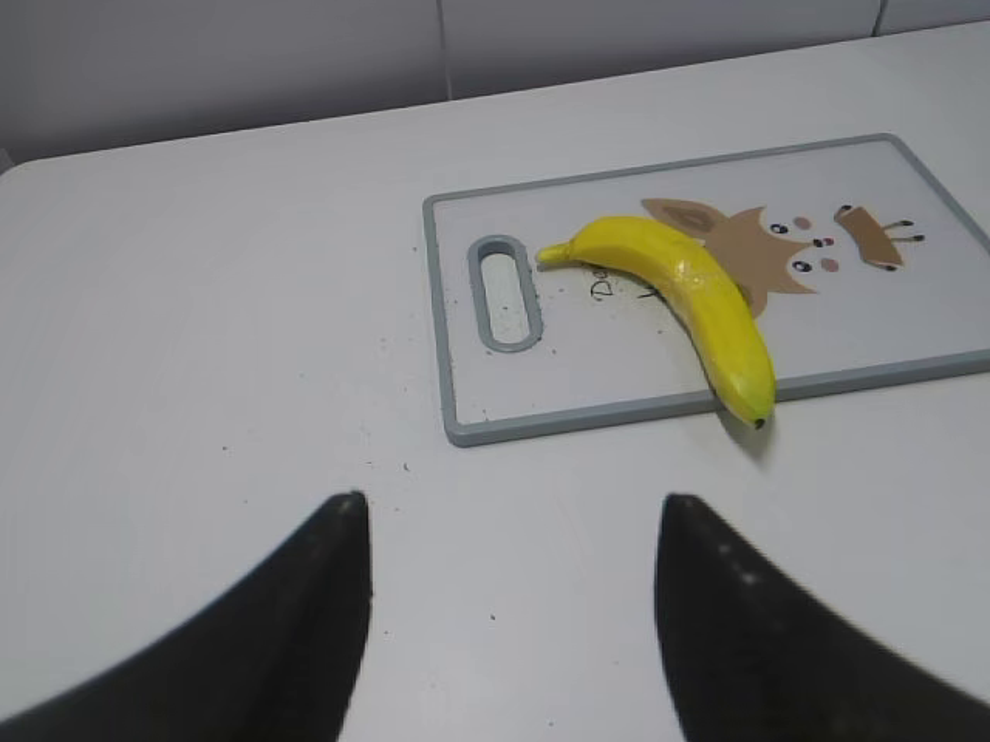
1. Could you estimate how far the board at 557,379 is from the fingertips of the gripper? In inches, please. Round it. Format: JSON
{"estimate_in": 13}
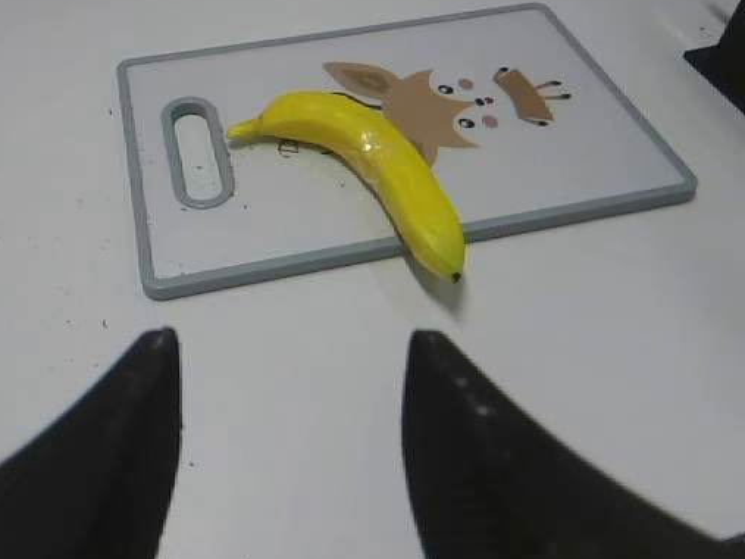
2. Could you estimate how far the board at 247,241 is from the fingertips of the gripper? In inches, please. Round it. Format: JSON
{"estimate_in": 13}
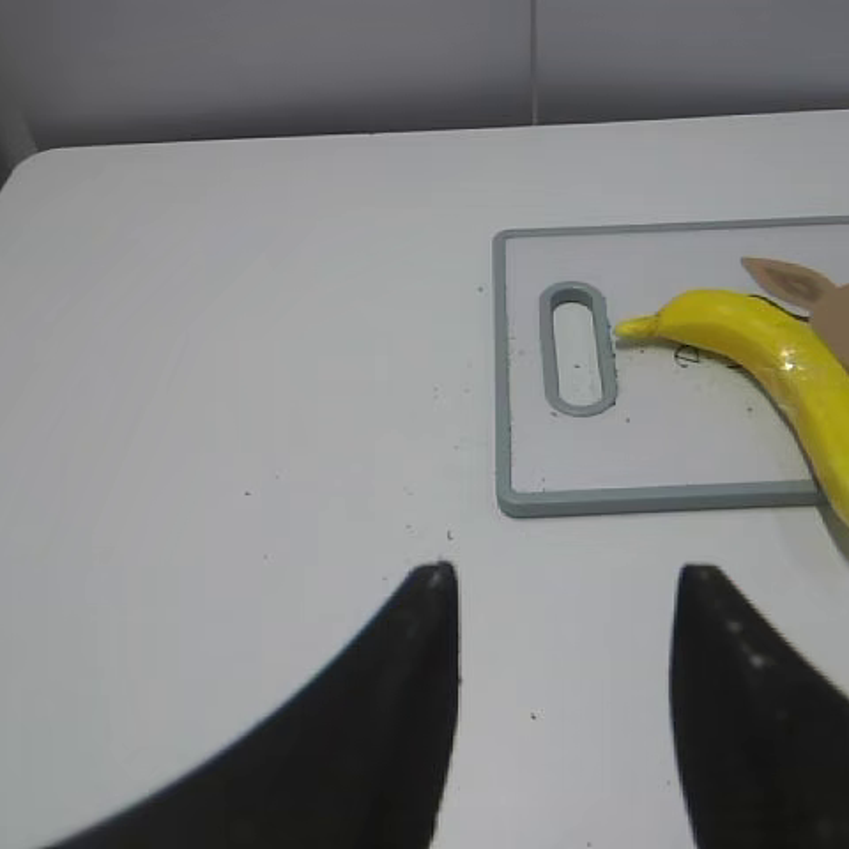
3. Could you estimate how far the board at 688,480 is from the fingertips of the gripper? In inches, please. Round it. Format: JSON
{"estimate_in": 13}
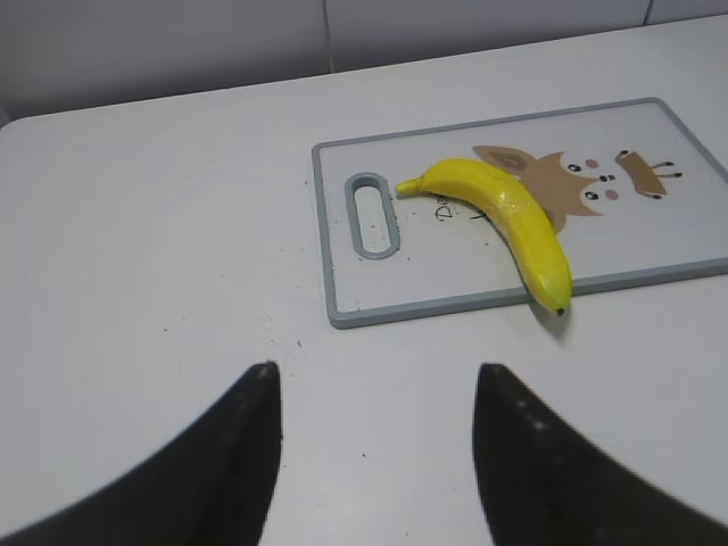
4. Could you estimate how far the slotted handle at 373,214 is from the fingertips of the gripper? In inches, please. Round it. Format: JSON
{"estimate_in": 15}
